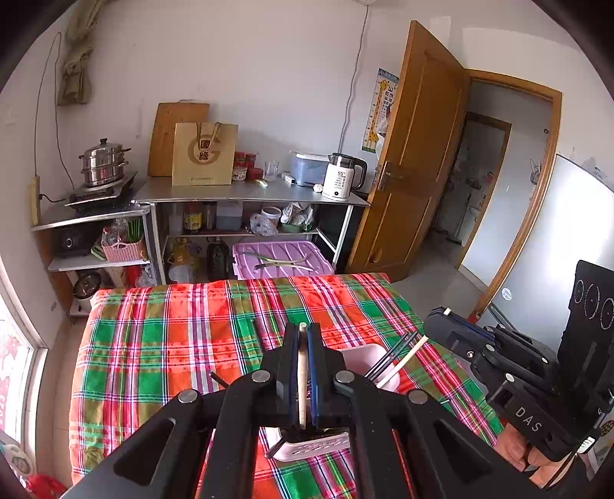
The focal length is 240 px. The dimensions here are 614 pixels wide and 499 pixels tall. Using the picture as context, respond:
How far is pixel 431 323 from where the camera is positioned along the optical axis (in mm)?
135

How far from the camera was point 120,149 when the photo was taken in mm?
763

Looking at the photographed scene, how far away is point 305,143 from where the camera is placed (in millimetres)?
1365

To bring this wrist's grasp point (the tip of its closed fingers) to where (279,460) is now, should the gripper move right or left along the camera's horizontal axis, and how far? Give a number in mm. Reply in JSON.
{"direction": "left", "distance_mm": 34}

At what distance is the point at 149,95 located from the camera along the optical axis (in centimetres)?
82.2

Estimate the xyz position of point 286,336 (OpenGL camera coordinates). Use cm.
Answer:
(-0.8, -3.1, -10.5)

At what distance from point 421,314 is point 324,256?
929mm

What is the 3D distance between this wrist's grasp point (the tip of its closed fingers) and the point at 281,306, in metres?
0.375

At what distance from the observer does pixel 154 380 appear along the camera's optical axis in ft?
0.955

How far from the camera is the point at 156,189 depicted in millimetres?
921

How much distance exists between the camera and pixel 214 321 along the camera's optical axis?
1.402 ft

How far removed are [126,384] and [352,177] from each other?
122.0cm

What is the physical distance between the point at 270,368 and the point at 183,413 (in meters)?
0.039

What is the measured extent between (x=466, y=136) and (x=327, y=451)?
379.2 centimetres

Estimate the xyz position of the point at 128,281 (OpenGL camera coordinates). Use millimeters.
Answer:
(-1071, -80, -1147)

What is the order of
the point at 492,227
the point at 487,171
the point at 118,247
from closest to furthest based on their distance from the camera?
the point at 118,247 → the point at 492,227 → the point at 487,171

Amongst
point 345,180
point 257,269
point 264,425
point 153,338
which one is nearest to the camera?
point 264,425

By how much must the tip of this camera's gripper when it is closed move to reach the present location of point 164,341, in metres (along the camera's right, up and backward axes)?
(-0.252, -0.096, -0.227)

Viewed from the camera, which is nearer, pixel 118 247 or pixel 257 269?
pixel 118 247

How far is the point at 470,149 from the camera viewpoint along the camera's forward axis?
2.518 meters

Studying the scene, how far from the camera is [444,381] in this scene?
0.388m

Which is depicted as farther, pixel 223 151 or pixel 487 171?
pixel 487 171

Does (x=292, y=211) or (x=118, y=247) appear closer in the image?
(x=118, y=247)

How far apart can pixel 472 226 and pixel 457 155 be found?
120.2cm

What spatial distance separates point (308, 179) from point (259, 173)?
292mm

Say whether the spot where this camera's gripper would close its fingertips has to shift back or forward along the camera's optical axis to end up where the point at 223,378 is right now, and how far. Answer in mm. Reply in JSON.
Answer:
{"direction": "forward", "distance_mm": 204}

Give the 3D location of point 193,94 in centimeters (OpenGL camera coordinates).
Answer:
(-62.0, 97.0, -93.7)
